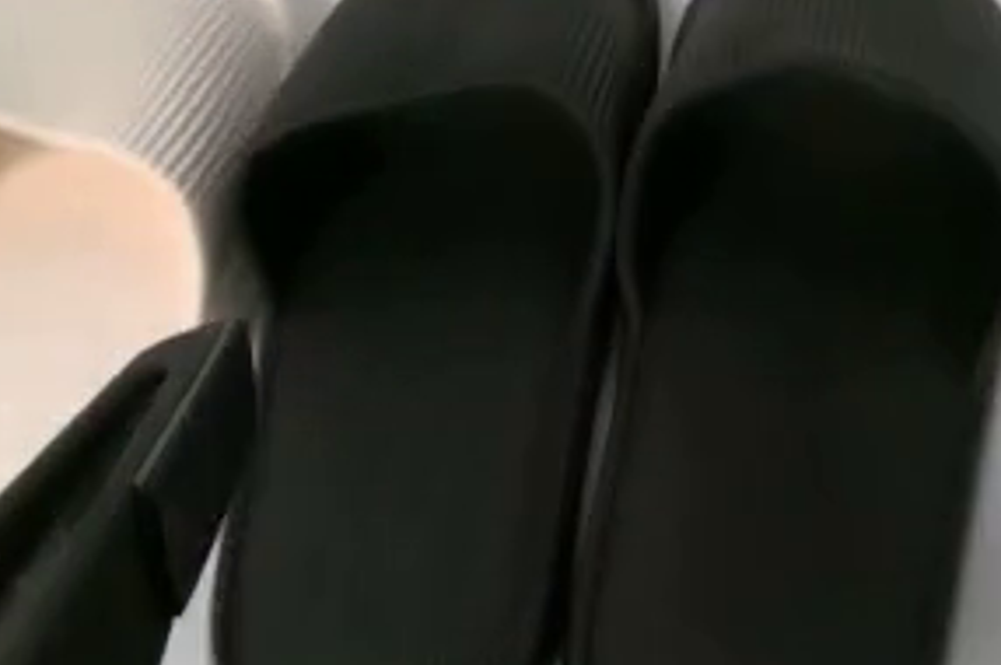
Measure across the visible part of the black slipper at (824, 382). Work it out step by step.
Actual size: about 8.9 cm
Endpoints: (626, 339), (981, 417)
Size in pixels = sqrt((981 - 626)^2 + (417 - 339)^2) = 363 px
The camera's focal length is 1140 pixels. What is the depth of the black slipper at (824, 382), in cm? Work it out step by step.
Distance = focal length * actual size / size in pixels = 1140 * 8.9 / 363 = 28.0 cm
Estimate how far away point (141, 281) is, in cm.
30.7
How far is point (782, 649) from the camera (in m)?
0.258
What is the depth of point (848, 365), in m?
0.278
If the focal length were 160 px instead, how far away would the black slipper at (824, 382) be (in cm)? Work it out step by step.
Distance = focal length * actual size / size in pixels = 160 * 8.9 / 363 = 3.9 cm
